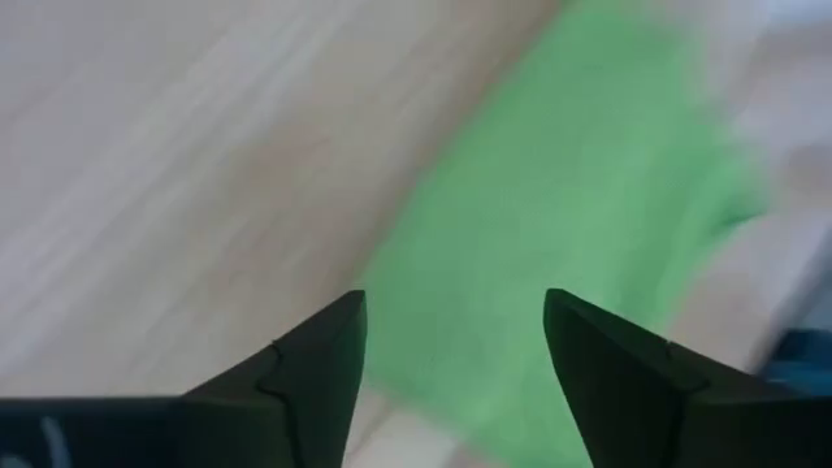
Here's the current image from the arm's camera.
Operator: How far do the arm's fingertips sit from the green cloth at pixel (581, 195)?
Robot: 125 mm
